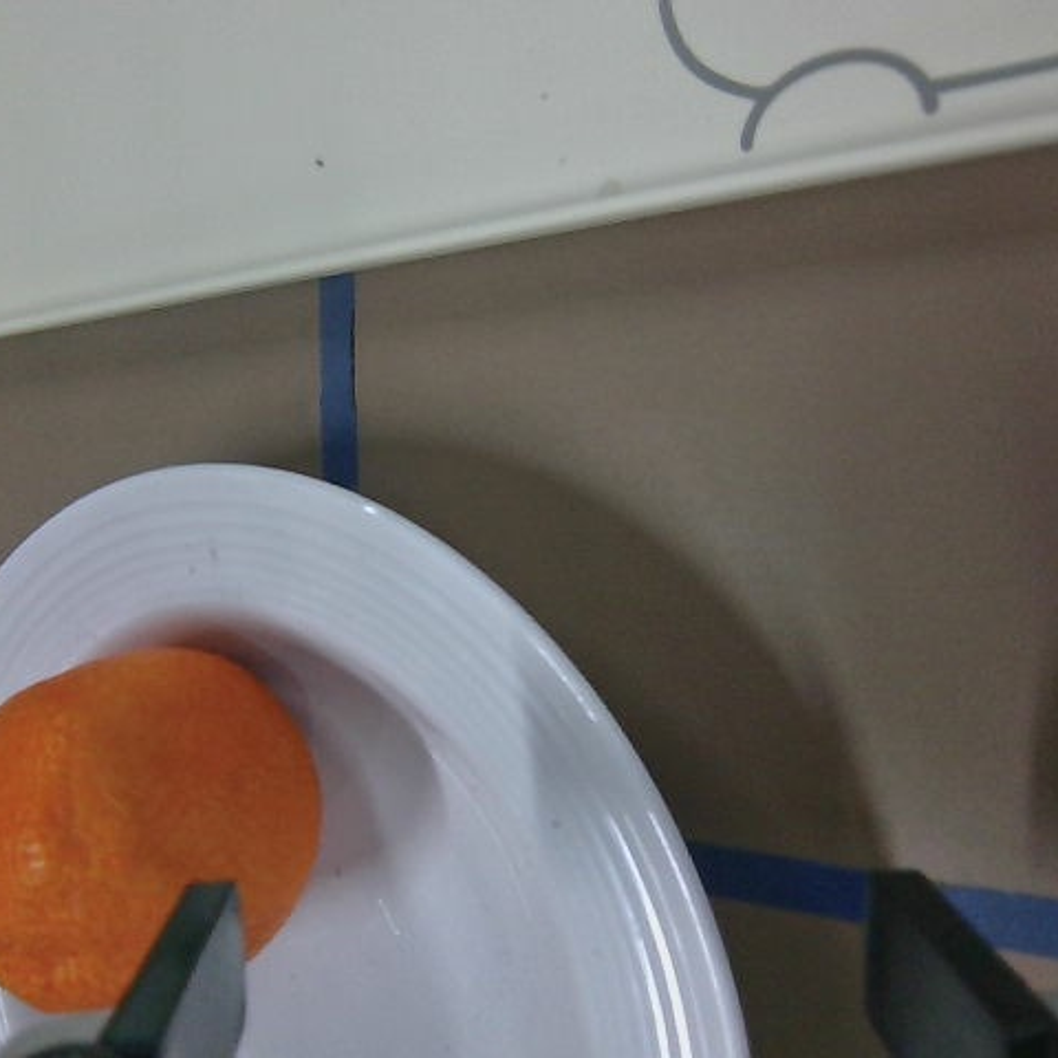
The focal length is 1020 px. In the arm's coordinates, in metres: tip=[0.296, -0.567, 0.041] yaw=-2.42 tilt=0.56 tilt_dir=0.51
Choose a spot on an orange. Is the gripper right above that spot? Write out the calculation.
Orange: at (146, 772)
Spot straight below the gripper: (576, 886)
Offset right in the image ≈ -0.073 m
Offset up in the image ≈ 0.017 m
Image right, in the arm's axes = (cos(yaw), sin(yaw)) = (cos(-2.42), sin(-2.42)) = (-0.751, -0.661)
Image up, in the arm's axes = (-sin(yaw), cos(yaw)) = (0.661, -0.751)
Move = offset right · image right + offset up · image up = -0.073 · (-0.751, -0.661) + 0.017 · (0.661, -0.751) = (0.066, 0.035) m
Goal = tip + move = (0.296, -0.567) + (0.066, 0.035) = (0.362, -0.532) m
Length of the move = √(0.066² + 0.035²) = 0.075 m
Lined up (within 0.02 m)? 0.075 ≥ 0.02, so no
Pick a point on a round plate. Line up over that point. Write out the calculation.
Round plate: at (503, 902)
Spot straight below the gripper: (576, 886)
Offset right in the image ≈ -0.027 m
Offset up in the image ≈ -0.015 m
Image right, in the arm's axes = (cos(yaw), sin(yaw)) = (cos(-2.42), sin(-2.42)) = (-0.751, -0.661)
Image up, in the arm's axes = (-sin(yaw), cos(yaw)) = (0.661, -0.751)
Move = offset right · image right + offset up · image up = -0.027 · (-0.751, -0.661) + (-0.015) · (0.661, -0.751) = (0.010, 0.029) m
Goal = tip + move = (0.296, -0.567) + (0.010, 0.029) = (0.306, -0.538) m
Length of the move = √(0.010² + 0.029²) = 0.031 m
Already lined up (within 0.02 m)? 0.031 ≥ 0.02, so no
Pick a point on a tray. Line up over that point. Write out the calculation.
Tray: at (73, 159)
Spot straight below the gripper: (576, 886)
Offset right in the image ≈ -0.150 m
Offset up in the image ≈ 0.158 m
Image right, in the arm's axes = (cos(yaw), sin(yaw)) = (cos(-2.42), sin(-2.42)) = (-0.751, -0.661)
Image up, in the arm's axes = (-sin(yaw), cos(yaw)) = (0.661, -0.751)
Move = offset right · image right + offset up · image up = -0.150 · (-0.751, -0.661) + 0.158 · (0.661, -0.751) = (0.217, -0.020) m
Goal = tip + move = (0.296, -0.567) + (0.217, -0.020) = (0.513, -0.587) m
Length of the move = √(0.217² + (-0.020)²) = 0.218 m
Already lined up (within 0.02 m)? 0.218 ≥ 0.02, so no
